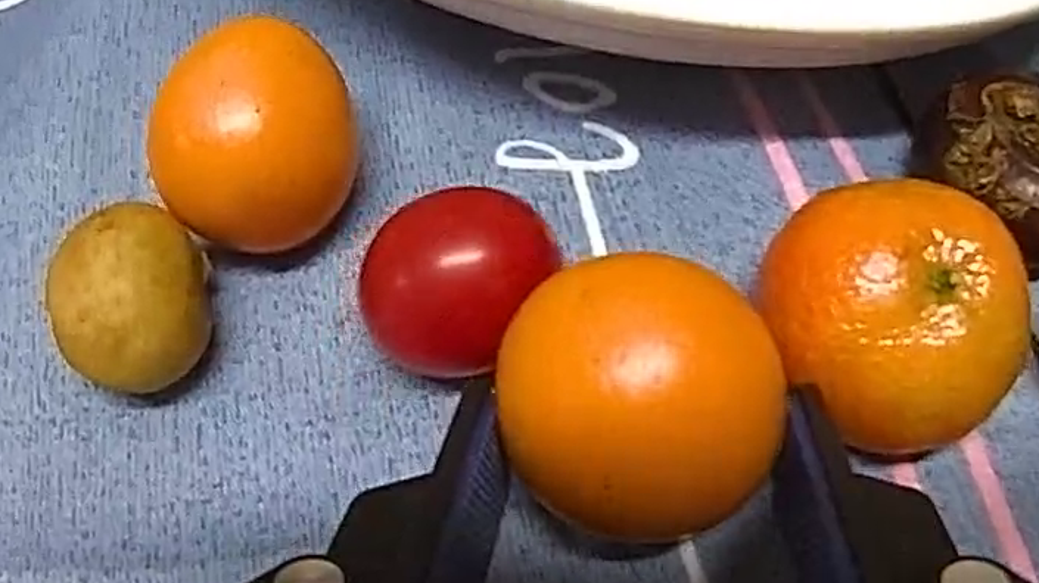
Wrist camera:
Q1. An arrow in the image starts at the smooth orange fruit near (641,393) and ends at the small tan fruit near (130,298). Ignoring vertical movement, which way does it point, left or right?
A1. left

Q2. Is pulling the dimpled mandarin near (896,315) to the left in the photo a way to move it away from the smooth orange fruit near (641,393)?
A2. no

Q3. If one sentence says the small tan fruit near (130,298) is not left of centre and another says the small tan fruit near (130,298) is not right of centre, which sentence is correct, the first or the second?
A3. the second

Q4. If the red tomato near (457,278) tows the dimpled mandarin near (896,315) behind it, which way is the pair heading in the image, left or right?
A4. left

